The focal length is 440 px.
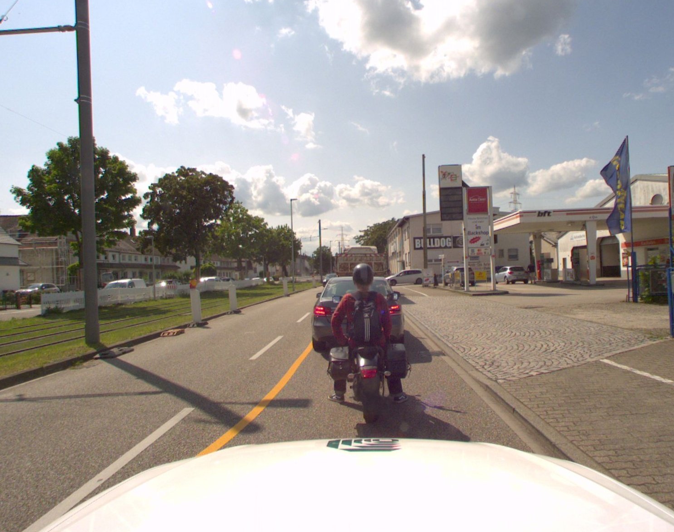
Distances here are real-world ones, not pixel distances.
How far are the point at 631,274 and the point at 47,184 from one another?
28255 mm

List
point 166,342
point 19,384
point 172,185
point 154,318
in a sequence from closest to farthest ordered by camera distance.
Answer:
point 19,384 < point 166,342 < point 154,318 < point 172,185

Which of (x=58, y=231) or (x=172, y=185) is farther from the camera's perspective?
(x=172, y=185)

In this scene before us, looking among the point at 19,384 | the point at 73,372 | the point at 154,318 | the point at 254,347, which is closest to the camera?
the point at 19,384

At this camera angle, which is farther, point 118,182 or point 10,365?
point 118,182

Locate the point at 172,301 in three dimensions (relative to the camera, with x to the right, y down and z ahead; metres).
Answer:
(-11.74, 2.51, 32.26)

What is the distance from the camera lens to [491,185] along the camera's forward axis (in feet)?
82.4

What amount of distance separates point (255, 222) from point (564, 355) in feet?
179

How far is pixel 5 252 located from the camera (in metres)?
43.0

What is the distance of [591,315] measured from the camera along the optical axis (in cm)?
1206

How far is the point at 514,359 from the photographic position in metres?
7.07

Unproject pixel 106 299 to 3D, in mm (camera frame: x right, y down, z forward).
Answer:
(-13476, 1943, 26472)

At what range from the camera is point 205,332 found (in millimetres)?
12777

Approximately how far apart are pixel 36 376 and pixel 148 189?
123 feet

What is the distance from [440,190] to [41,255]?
149 ft

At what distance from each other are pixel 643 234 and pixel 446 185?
2001 centimetres

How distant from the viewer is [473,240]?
2533 cm

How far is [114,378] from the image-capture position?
7.17 metres

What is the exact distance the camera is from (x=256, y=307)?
71.1 feet

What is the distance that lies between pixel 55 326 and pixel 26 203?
1075 centimetres

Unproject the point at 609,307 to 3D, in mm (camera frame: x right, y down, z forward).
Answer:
(8814, 1347, 13803)

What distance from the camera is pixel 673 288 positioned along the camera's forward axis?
7799 mm
